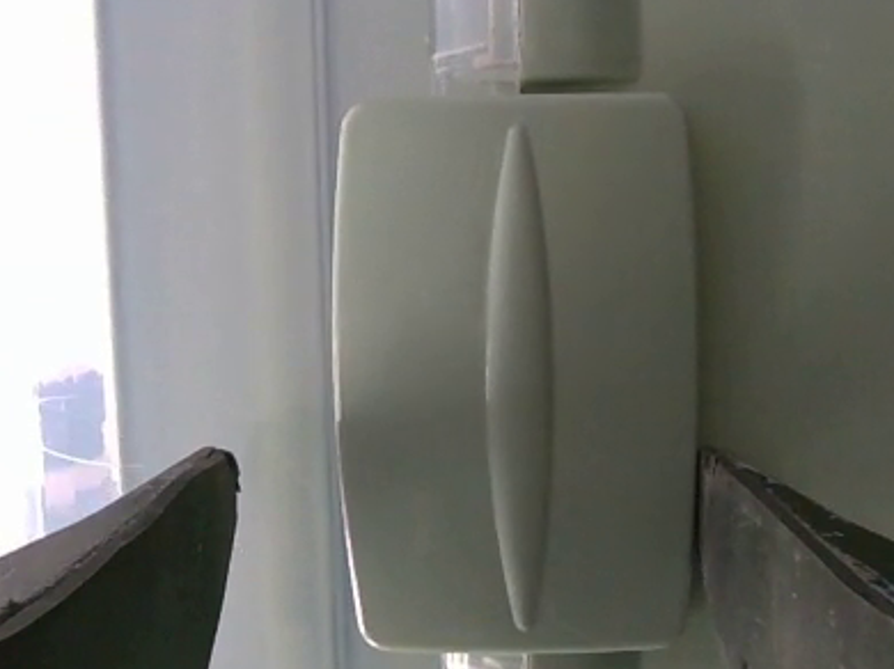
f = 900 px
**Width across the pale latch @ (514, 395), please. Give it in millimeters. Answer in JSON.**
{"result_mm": 56}

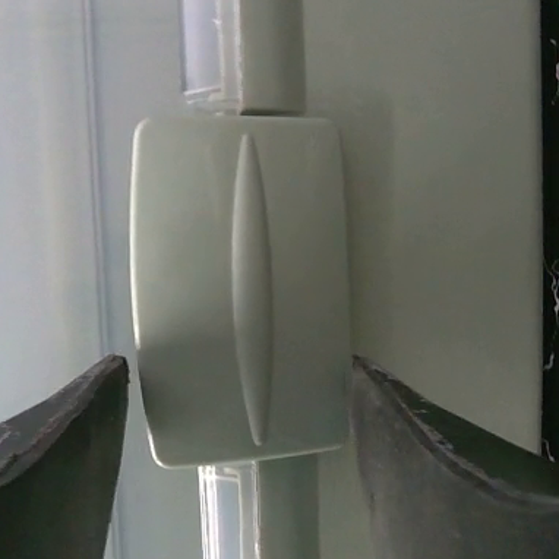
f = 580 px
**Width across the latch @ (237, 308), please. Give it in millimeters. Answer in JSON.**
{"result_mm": 55}

